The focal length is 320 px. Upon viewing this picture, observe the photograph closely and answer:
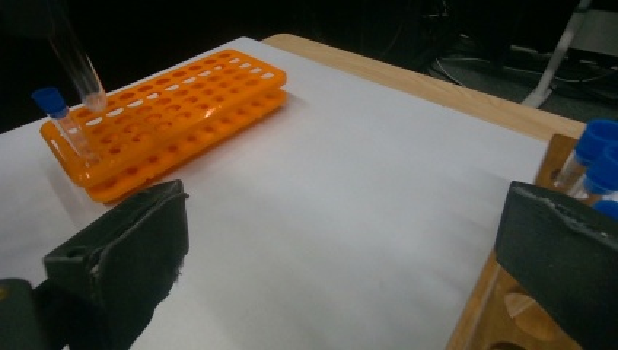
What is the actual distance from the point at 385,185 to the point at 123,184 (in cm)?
24.5

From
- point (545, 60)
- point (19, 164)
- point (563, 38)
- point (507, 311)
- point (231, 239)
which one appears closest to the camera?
point (507, 311)

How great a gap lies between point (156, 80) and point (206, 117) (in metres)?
0.112

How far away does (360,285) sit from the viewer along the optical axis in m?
0.231

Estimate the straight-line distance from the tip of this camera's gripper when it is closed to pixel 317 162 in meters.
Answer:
0.218

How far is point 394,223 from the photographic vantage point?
0.268 m

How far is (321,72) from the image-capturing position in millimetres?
475

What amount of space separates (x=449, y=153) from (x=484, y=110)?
0.454 ft

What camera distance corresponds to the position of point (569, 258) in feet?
0.214

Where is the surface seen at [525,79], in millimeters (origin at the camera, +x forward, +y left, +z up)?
(1629, -1125, 493)

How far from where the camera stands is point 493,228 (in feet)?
0.848

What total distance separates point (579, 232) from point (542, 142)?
1.095 feet

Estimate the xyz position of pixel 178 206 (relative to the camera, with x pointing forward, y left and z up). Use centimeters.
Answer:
(7.9, 3.2, -0.8)

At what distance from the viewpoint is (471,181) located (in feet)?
0.974

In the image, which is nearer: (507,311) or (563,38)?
(507,311)

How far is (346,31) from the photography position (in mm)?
1539

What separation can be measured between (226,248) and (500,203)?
239mm

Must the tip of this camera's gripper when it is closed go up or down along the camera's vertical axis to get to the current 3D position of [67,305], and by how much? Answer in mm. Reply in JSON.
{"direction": "down", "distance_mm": 16}

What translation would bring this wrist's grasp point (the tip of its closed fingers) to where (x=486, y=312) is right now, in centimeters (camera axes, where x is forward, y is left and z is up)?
(1.7, -6.4, -5.0)

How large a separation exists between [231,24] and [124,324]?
145.3cm

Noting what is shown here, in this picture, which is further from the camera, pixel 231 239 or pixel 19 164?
pixel 19 164

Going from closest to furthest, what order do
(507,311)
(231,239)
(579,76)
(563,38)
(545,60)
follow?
(507,311) < (231,239) < (563,38) < (579,76) < (545,60)

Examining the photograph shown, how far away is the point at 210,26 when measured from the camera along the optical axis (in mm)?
1242

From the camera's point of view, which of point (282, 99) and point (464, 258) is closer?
point (464, 258)

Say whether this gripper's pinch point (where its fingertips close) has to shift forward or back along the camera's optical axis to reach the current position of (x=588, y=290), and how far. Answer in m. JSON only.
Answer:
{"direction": "back", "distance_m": 0.050}

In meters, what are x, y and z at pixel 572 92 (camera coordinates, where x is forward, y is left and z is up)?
(1.503, -1.260, 0.392)

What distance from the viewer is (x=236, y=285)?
0.237 meters
